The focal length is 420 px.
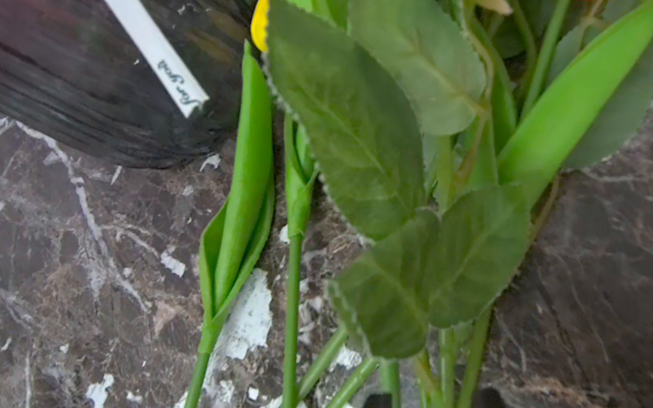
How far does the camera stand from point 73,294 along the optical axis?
0.272m

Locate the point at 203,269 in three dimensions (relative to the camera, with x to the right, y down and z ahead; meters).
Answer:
(-0.049, 0.025, 0.195)

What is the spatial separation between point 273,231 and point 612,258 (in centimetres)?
14.6

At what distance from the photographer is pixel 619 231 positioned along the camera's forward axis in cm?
12.9

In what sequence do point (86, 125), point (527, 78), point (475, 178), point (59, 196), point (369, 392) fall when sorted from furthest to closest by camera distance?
point (59, 196), point (86, 125), point (369, 392), point (527, 78), point (475, 178)

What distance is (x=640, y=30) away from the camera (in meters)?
0.107

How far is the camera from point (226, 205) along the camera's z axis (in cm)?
20.0

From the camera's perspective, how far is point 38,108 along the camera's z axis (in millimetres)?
187

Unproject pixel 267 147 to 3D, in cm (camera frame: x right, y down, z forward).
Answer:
(-2.3, -2.3, 19.1)

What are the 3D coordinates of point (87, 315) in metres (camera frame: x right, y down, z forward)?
(-0.123, 0.054, 0.263)

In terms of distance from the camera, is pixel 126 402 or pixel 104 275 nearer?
pixel 126 402

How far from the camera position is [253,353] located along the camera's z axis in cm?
20.3

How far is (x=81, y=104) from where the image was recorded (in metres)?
0.187

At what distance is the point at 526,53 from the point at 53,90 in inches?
7.10

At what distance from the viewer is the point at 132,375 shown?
0.780ft

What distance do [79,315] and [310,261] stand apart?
0.145m

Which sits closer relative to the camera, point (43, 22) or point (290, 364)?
point (43, 22)

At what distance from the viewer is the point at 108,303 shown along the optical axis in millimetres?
256

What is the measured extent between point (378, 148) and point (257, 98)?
101mm

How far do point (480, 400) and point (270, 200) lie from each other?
0.138 metres

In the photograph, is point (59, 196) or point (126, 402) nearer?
point (126, 402)

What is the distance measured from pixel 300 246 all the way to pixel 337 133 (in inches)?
4.18

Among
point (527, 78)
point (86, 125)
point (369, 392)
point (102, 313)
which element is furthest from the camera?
point (102, 313)
